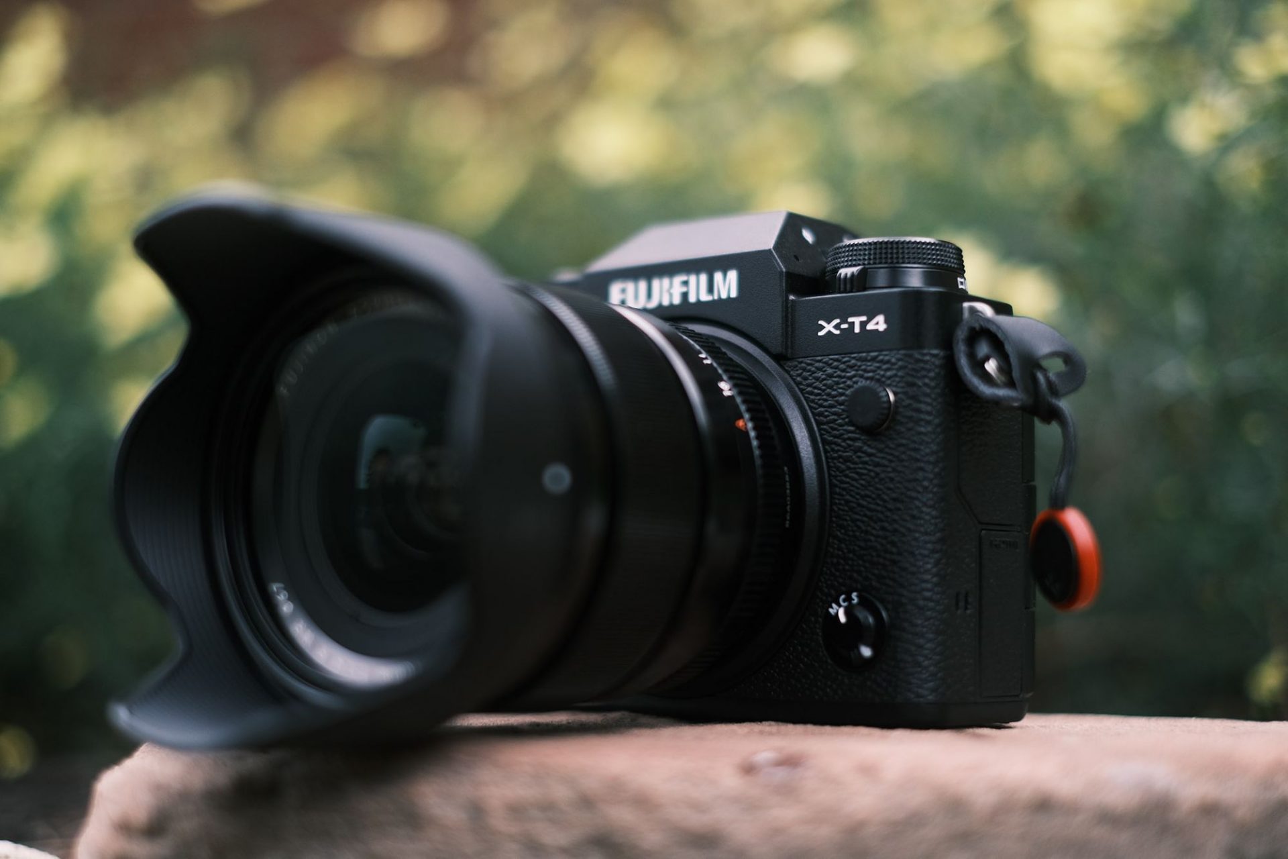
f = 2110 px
How long is the red-orange accent piece at (1079, 551), in m?
0.018
Please tell me the depth of the black strap cord at (1023, 378) as seen from the camera. In m, please.
0.381
So how far away from us is the top control dial at (894, 264) in this picture, in m?
0.400
Estimate the real-world distance between the front lens element at (363, 490) and the black strap cord at (1023, 378). In m, please.
0.121
how long the top control dial at (894, 264) in real life
In m, please.
0.026
I'd like the real length of the front lens element at (363, 490), please. In m, please.
0.061
